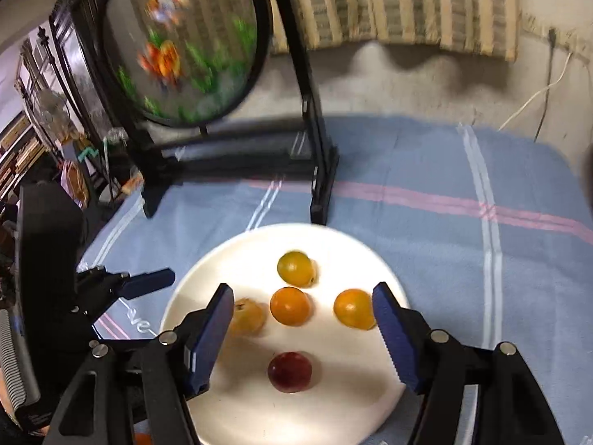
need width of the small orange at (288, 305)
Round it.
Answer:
4 centimetres.
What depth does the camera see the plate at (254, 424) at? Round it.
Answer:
18 centimetres.
